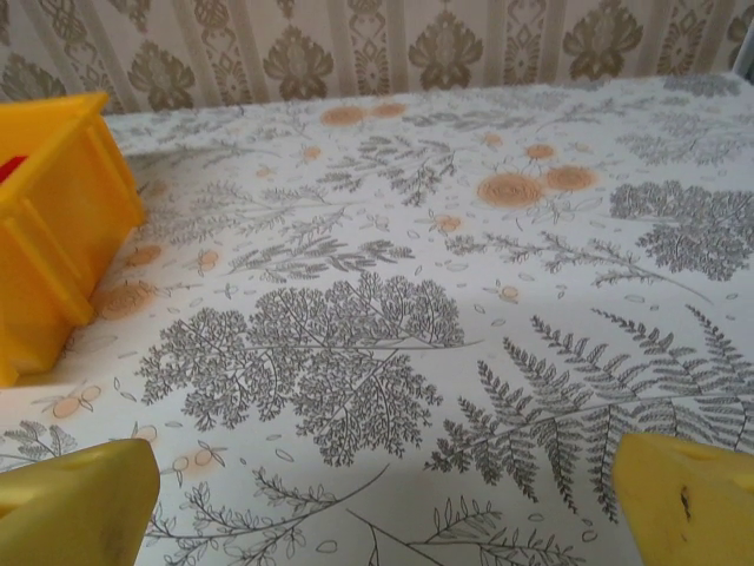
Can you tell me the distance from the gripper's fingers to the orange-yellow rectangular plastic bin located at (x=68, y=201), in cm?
23.5 cm
